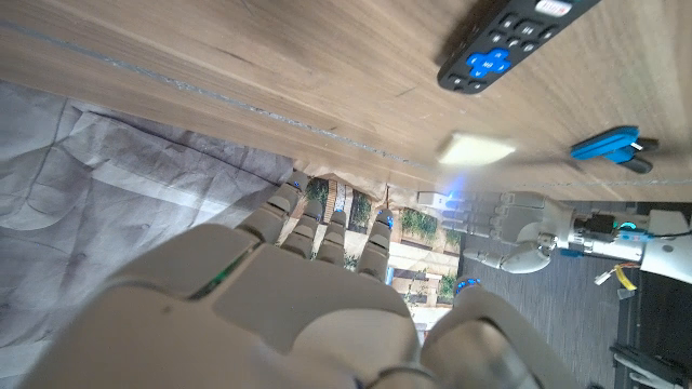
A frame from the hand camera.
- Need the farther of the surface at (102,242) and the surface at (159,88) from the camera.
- The surface at (102,242)
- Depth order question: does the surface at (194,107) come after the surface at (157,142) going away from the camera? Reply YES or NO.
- NO
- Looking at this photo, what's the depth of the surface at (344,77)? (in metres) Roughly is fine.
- 0.24 m
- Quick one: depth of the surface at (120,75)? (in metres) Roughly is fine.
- 0.31 m
